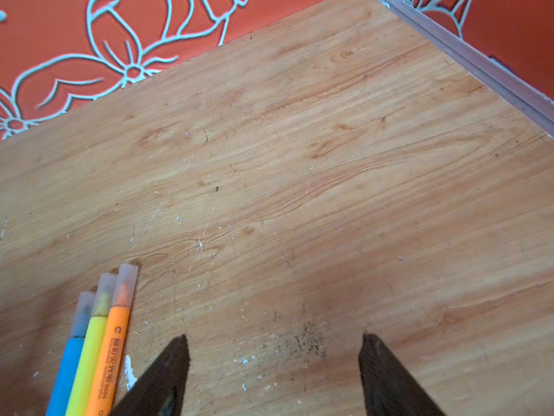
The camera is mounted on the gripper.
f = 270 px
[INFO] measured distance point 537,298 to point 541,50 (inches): 10
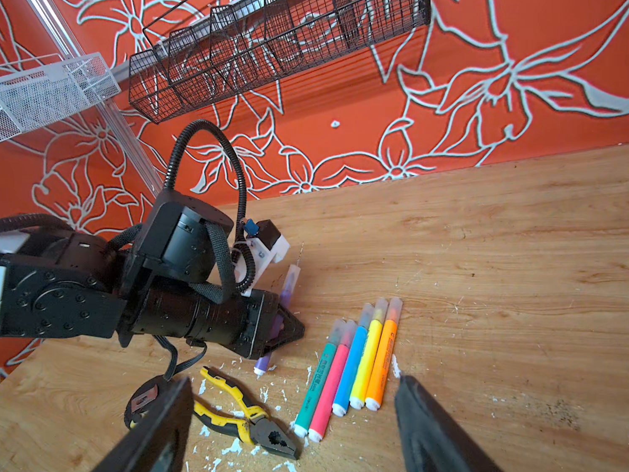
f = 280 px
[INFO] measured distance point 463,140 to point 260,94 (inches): 18
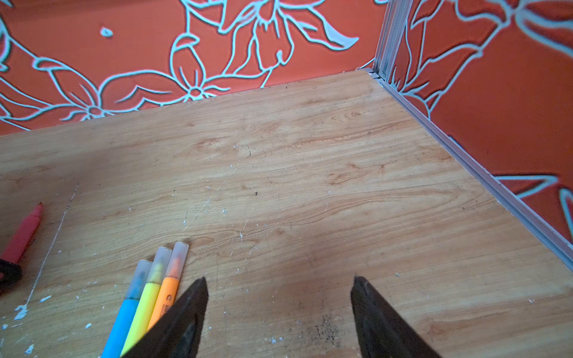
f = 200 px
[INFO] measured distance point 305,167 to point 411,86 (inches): 13
